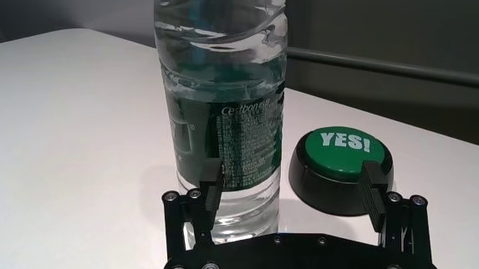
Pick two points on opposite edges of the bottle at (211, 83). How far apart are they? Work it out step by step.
Physical span ≈ 6.0 cm
Edges: (164, 83), (283, 83)
Span in pixels = 283 - 164 = 119 px
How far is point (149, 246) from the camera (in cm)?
22.9
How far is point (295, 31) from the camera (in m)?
0.90
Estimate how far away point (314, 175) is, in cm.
25.2
